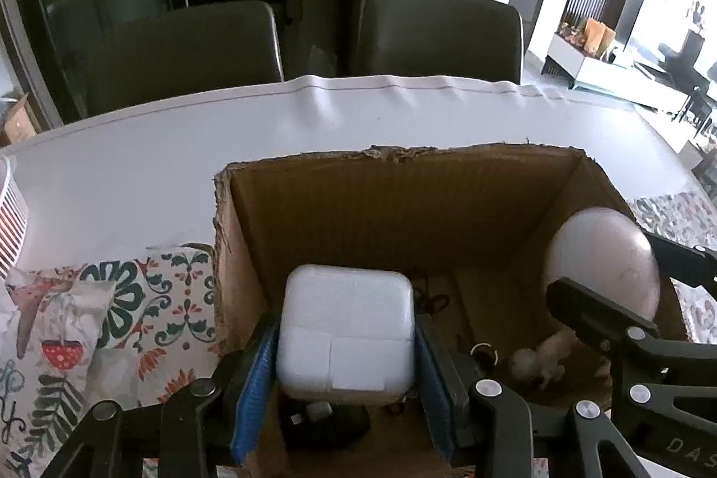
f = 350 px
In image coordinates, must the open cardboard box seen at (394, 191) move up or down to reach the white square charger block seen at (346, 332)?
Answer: Down
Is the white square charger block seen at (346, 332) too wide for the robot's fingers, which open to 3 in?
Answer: No
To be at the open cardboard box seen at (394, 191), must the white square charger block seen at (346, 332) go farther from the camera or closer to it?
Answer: Farther
